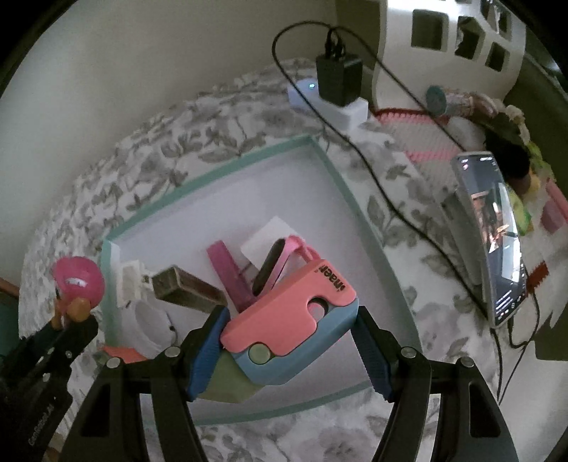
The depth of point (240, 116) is 284 mm.
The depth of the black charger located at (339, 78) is 180 mm.
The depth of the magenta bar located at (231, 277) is 186 mm.
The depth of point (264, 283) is 145 mm.
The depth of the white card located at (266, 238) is 172 mm.
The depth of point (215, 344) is 93 mm.
